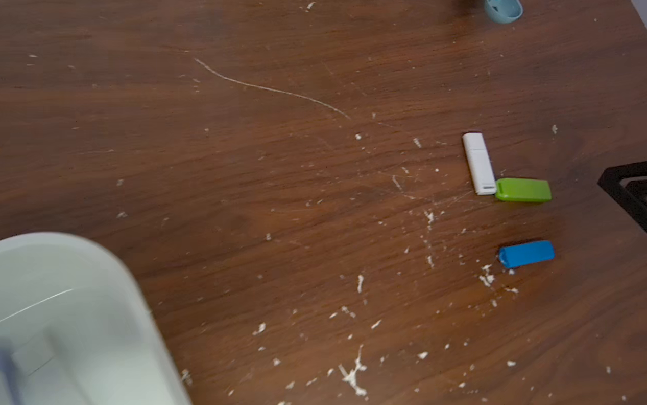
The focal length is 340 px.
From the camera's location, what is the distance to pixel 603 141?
1.384 feet

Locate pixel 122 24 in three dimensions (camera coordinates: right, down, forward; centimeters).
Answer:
(-17.0, -13.9, 27.8)

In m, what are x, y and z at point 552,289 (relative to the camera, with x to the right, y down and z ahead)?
(0.208, 0.076, 0.337)

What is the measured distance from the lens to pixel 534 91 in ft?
1.348

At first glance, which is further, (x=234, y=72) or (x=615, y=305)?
(x=615, y=305)

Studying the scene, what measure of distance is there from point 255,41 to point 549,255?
32.6 cm

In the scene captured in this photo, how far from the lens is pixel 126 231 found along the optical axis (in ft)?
0.757

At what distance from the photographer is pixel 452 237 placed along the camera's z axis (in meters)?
0.318

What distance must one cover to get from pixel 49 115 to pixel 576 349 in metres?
0.473

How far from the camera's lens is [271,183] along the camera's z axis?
277mm

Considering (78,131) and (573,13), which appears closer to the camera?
(78,131)

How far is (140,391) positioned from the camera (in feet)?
0.667

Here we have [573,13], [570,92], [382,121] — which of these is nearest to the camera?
[382,121]

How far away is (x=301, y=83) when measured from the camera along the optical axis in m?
0.316

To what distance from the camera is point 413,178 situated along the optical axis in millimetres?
324

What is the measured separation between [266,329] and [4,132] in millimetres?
230

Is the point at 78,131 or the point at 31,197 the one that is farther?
the point at 78,131

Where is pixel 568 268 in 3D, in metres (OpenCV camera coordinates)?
(0.230, 0.059, 0.350)

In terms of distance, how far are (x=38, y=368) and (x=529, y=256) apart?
1.278 feet

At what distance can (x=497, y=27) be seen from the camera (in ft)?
1.390

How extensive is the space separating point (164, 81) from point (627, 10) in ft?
1.983

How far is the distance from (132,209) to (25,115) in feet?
0.336

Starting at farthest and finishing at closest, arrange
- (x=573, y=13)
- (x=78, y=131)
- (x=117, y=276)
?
(x=573, y=13), (x=78, y=131), (x=117, y=276)
